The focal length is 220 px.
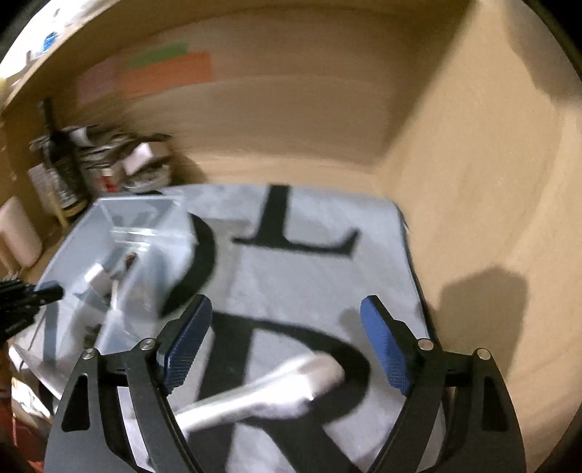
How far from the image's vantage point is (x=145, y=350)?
6.3 cm

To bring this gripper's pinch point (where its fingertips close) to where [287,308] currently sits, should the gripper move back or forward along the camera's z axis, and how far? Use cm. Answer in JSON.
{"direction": "forward", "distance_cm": 10.2}

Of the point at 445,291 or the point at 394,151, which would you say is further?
the point at 394,151

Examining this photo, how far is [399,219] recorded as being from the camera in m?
0.296

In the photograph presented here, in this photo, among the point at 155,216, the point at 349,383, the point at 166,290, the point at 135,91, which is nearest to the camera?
the point at 349,383

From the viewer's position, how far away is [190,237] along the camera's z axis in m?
0.287

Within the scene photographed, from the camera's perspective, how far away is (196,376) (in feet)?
0.566

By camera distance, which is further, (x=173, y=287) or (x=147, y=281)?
(x=173, y=287)

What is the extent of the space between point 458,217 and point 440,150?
0.274 ft

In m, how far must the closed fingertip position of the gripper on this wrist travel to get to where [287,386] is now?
0.070

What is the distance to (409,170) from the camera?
0.908 ft

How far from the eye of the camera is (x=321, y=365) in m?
0.154

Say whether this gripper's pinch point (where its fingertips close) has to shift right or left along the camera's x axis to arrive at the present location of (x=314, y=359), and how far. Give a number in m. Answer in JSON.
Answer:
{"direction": "right", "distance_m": 0.022}

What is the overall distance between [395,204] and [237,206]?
0.253m

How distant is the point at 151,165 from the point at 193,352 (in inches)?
16.41

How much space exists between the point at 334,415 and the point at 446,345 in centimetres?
13.0

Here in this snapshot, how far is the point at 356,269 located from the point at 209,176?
0.351 metres

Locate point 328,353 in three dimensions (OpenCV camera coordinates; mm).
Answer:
(41, 107, 195)

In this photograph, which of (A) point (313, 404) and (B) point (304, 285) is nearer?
(A) point (313, 404)

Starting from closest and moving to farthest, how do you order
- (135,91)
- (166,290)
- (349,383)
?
(349,383)
(166,290)
(135,91)

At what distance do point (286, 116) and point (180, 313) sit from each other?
349mm

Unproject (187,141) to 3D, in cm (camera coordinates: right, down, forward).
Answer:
(-19.8, -20.3, 39.3)

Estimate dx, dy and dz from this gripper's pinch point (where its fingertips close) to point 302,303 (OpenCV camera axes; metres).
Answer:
(0.018, 0.031, 0.107)

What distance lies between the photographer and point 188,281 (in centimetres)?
25.3

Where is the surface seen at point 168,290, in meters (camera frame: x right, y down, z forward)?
(-0.141, 0.059, 0.241)

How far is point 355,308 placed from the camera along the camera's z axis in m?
0.231

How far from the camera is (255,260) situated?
0.920 ft
